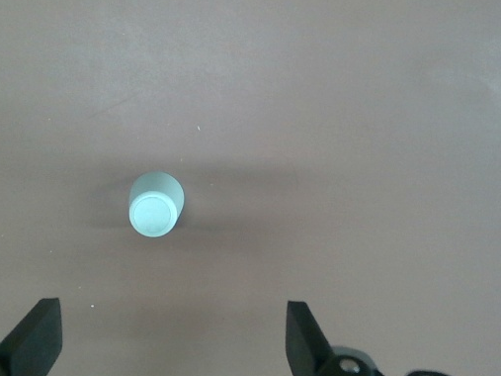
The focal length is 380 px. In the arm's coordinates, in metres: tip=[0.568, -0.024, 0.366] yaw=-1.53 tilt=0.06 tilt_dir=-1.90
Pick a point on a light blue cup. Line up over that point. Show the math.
Light blue cup: pixel (157, 198)
Going straight down, the gripper lands at: (177, 178)
Offset right in the image: about -0.023 m
Offset up in the image: about -0.010 m
Image right, in the arm's axes = (cos(yaw), sin(yaw)) = (cos(-1.53), sin(-1.53)) = (0.041, -0.999)
Image up, in the arm's axes = (-sin(yaw), cos(yaw)) = (0.999, 0.041)
Move = offset right * image right + offset up * image up = -0.023 * (0.041, -0.999) + (-0.010) * (0.999, 0.041) = (-0.011, 0.023) m
Target = tip + move = (0.568, -0.024) + (-0.011, 0.023) = (0.557, -0.001) m
Distance to move = sqrt((-0.011)^2 + 0.023^2) = 0.025 m
Lined up before the move (within 0.02 m)? 0.025 >= 0.02, so no
